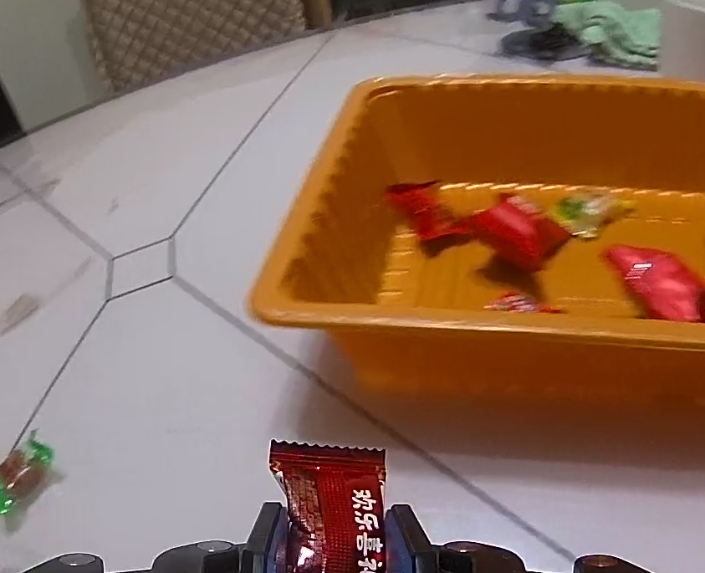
### Depth-wise, which is further back, the spot at pixel column 89, row 457 or the dark red candy at column 337, row 544?
Options: the dark red candy at column 337, row 544 | the spot at pixel column 89, row 457
the spot at pixel column 89, row 457

### How far is the spot at pixel column 451, row 380 from me, looking through this camera?
Options: 17.3 cm | 40.9 cm | 26.6 cm | 11.2 cm
26.6 cm

### Range to the green-wrapped candy at column 21, row 476?
Options: 26.0 cm | 5.0 cm | 15.0 cm | 8.6 cm
26.0 cm

